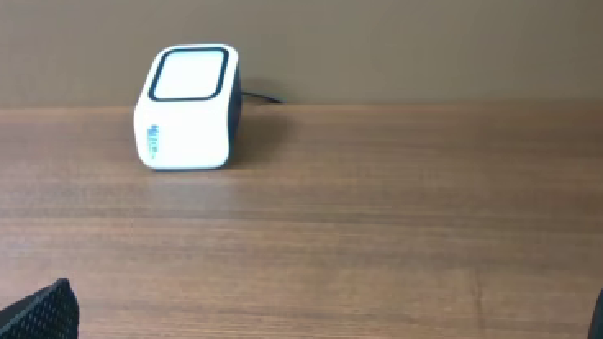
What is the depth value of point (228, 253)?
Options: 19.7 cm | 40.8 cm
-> 40.8 cm
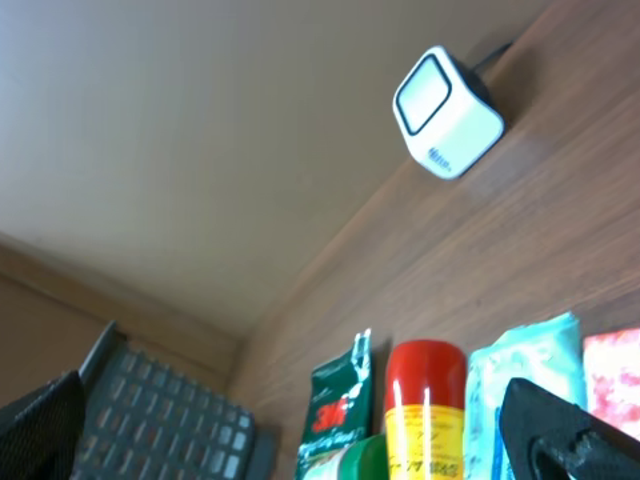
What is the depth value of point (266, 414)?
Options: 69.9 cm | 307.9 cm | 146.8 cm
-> 69.9 cm
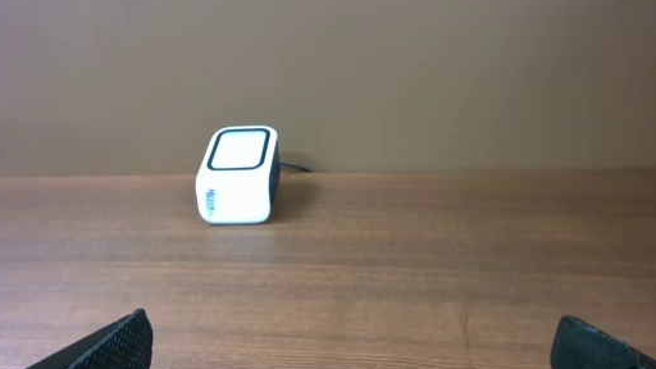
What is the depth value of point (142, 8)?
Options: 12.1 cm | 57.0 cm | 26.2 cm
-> 57.0 cm
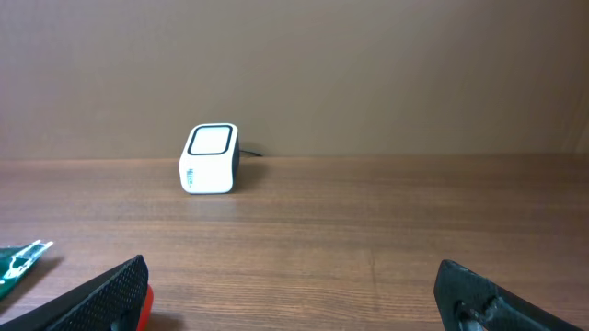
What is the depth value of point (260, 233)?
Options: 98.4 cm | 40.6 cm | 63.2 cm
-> 40.6 cm
